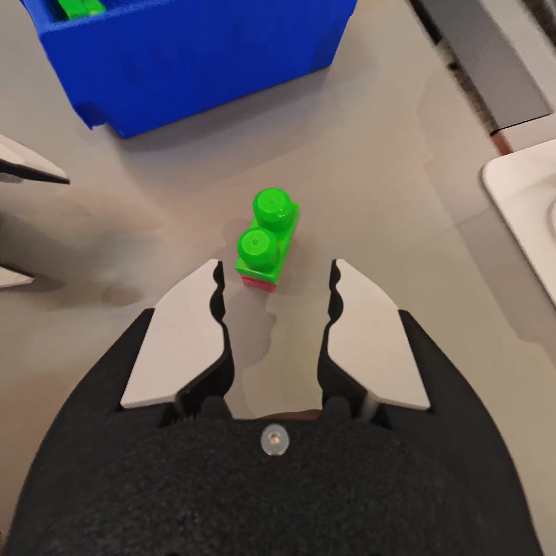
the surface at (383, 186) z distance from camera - 27 cm
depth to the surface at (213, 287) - 10 cm
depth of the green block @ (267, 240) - 15 cm
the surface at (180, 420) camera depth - 6 cm
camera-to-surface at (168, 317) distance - 9 cm
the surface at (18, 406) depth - 19 cm
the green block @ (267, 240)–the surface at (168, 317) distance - 8 cm
